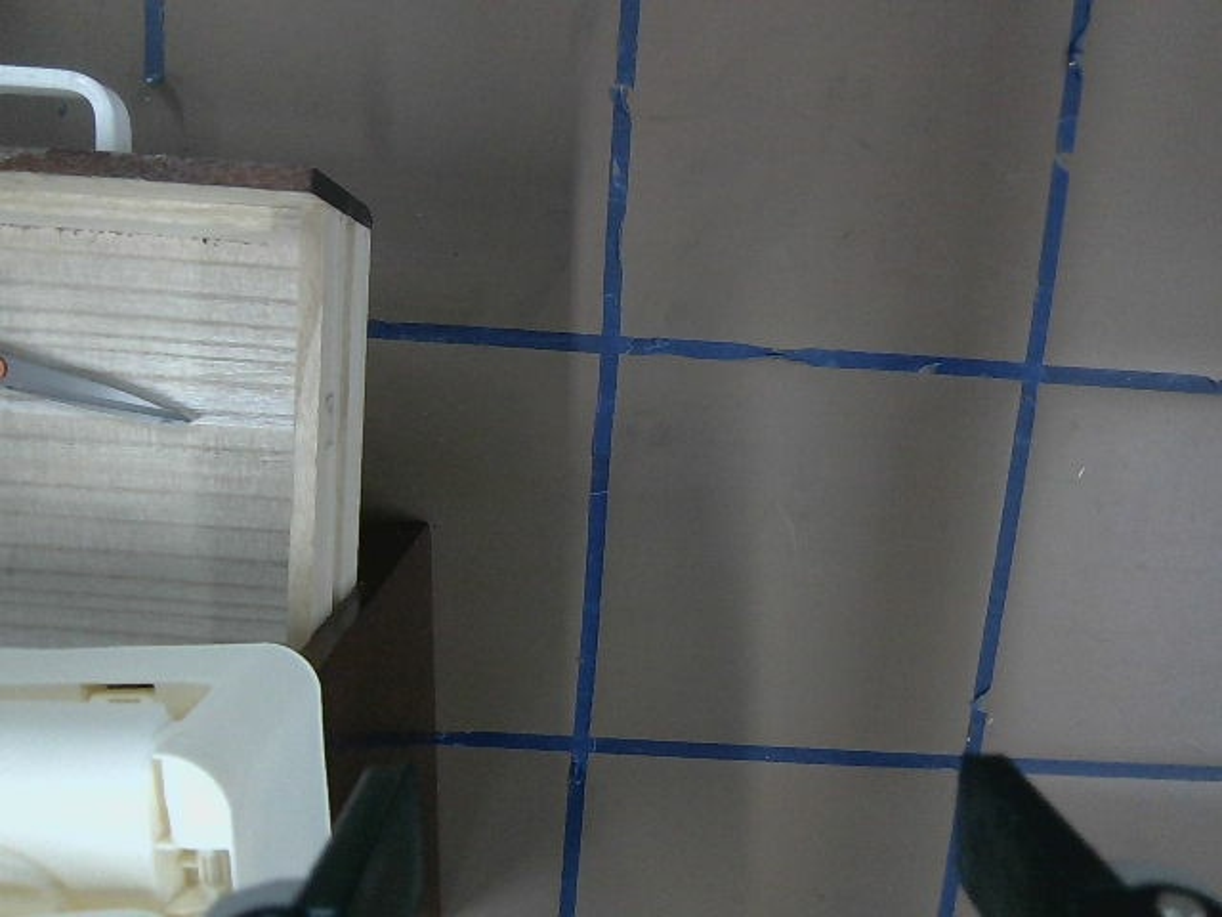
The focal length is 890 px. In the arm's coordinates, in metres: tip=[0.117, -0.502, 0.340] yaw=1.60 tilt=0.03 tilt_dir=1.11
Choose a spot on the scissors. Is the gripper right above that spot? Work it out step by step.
Scissors: at (23, 373)
Where the gripper would land: (623, 485)
Offset right in the image ≈ -0.252 m
Offset up in the image ≈ 0.073 m
Image right, in the arm's axes = (cos(yaw), sin(yaw)) = (cos(1.60), sin(1.60)) = (-0.029, 1.000)
Image up, in the arm's axes = (-sin(yaw), cos(yaw)) = (-1.000, -0.029)
Move = offset right × image right + offset up × image up = -0.252 × (-0.029, 1.000) + 0.073 × (-1.000, -0.029) = (-0.066, -0.254) m
New position = tip + move = (0.117, -0.502) + (-0.066, -0.254) = (0.051, -0.756) m
Length of the move = √((-0.066)² + (-0.254)²) = 0.262 m
Lined up (within 0.02 m)? 0.262 ≥ 0.02, so no
